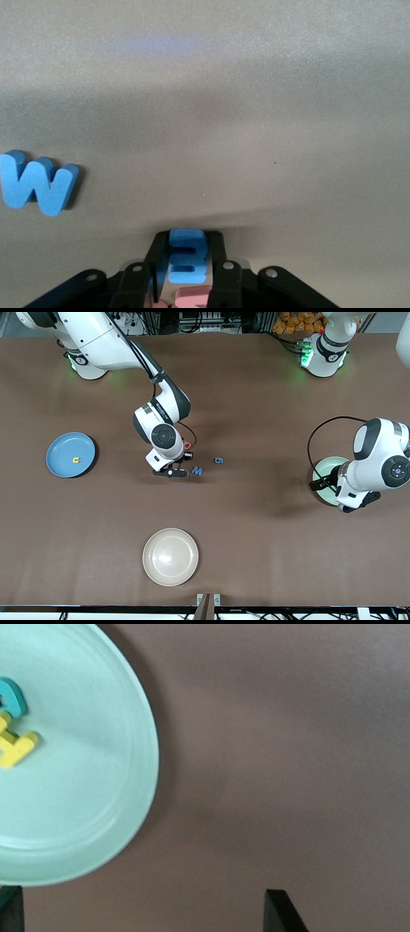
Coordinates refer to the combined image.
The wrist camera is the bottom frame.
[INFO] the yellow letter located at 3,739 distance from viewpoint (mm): 245
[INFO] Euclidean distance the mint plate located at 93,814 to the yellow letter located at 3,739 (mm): 75
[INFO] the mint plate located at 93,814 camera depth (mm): 275
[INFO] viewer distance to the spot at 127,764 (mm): 259
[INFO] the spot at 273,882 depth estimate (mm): 310
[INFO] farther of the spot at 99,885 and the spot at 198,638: spot at 99,885
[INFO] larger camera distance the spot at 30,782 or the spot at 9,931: spot at 30,782
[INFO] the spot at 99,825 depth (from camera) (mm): 274
